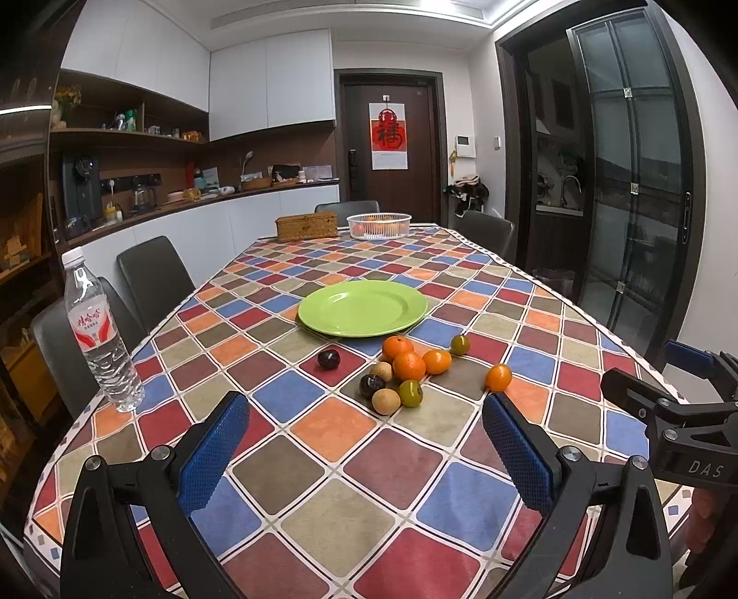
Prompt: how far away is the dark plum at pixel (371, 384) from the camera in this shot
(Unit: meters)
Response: 0.295 m

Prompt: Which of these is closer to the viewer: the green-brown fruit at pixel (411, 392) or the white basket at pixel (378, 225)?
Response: the green-brown fruit

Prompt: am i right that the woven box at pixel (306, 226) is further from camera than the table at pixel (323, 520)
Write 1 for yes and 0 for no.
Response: 1

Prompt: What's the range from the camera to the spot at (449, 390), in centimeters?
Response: 30.7 cm

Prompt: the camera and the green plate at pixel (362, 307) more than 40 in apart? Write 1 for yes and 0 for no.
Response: 0

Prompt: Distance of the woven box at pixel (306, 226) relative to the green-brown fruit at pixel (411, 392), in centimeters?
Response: 97.5 cm

